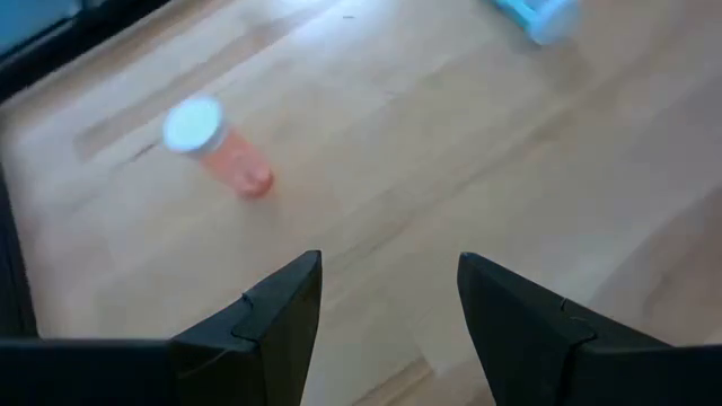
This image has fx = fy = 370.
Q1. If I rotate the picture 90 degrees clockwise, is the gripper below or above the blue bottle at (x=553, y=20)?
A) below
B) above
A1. B

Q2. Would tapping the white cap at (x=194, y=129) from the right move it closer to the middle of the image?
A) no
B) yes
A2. A

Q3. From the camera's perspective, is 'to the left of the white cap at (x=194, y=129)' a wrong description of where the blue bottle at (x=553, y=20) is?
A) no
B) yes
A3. B

